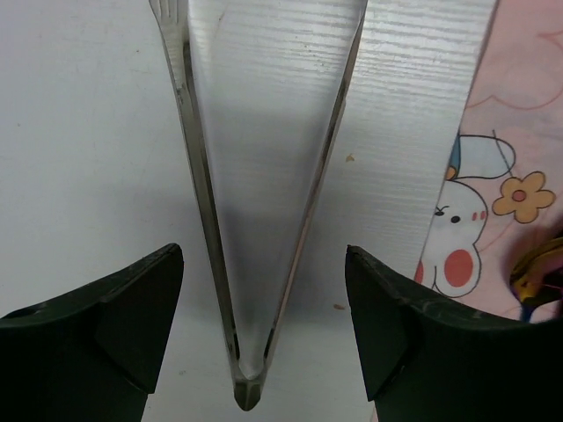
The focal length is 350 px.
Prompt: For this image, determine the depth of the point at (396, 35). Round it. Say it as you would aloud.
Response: Six inches

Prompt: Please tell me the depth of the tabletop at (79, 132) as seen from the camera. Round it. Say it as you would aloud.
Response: Eight inches

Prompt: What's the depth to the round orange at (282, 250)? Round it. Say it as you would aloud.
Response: Not found

